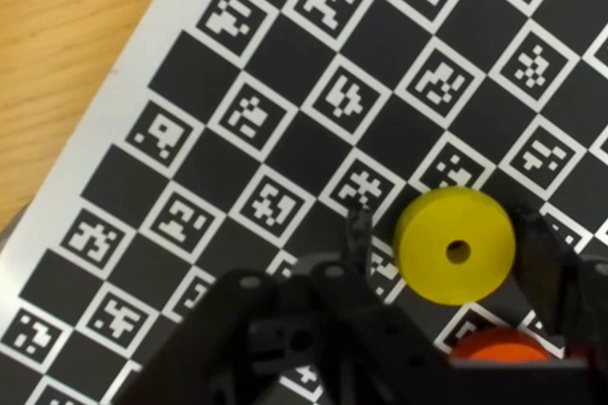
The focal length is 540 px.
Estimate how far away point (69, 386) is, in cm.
17.7
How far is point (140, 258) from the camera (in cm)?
16.8
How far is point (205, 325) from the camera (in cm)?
10.4
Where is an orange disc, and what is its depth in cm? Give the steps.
Pixel: (501, 344)
Opposite edges: (458, 345), (540, 345)
Apparent span = 540 − 458 = 82 px
True span ≈ 2.6 cm
Distance from the camera = focal length × true span ÷ apparent span = 540 × 2.6 ÷ 82 = 17.1 cm
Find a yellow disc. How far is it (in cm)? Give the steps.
Pixel: (455, 238)
Opposite edges: (394, 245), (514, 245)
Apparent span = 514 − 394 = 120 px
True span ≈ 3.5 cm
Distance from the camera = focal length × true span ÷ apparent span = 540 × 3.5 ÷ 120 = 15.8 cm
